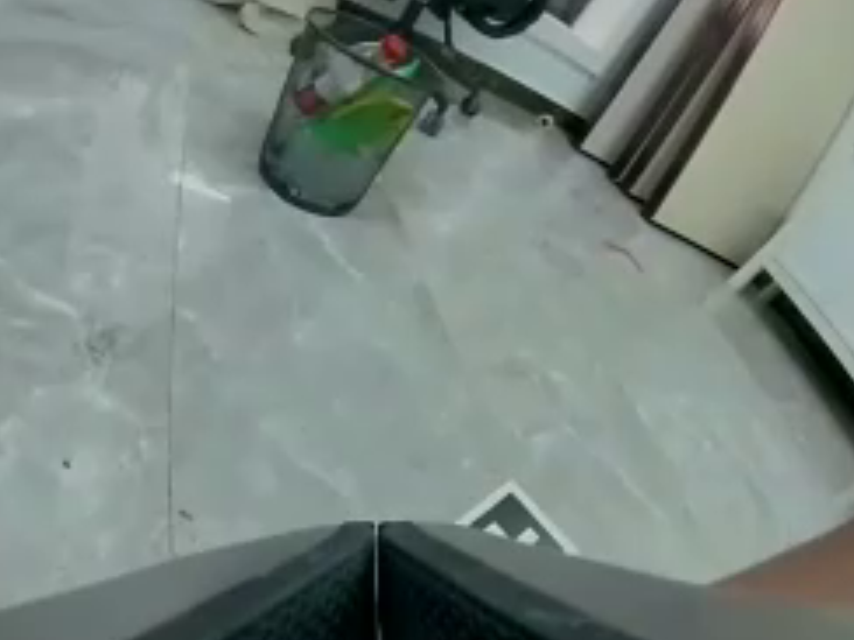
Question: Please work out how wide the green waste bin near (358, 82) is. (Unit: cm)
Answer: Approx. 20.1cm.

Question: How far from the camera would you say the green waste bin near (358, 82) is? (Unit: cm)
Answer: Approx. 75.1cm.

